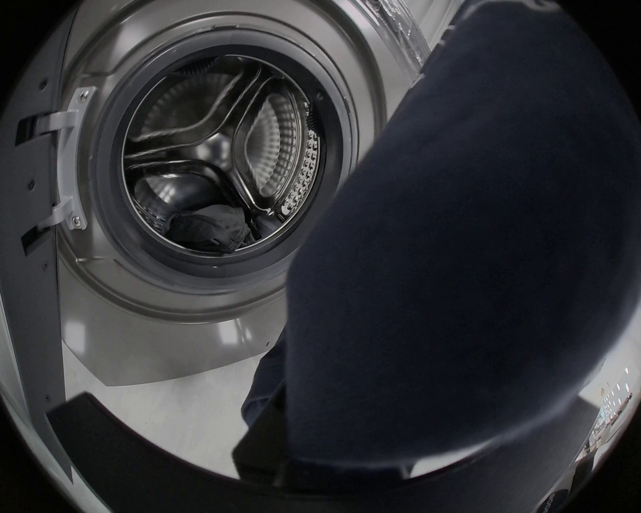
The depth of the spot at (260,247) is 31 centimetres.
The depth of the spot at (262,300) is 31 centimetres.
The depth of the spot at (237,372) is 38 centimetres.
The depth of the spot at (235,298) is 27 centimetres.
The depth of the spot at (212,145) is 32 centimetres.
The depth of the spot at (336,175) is 26 centimetres.
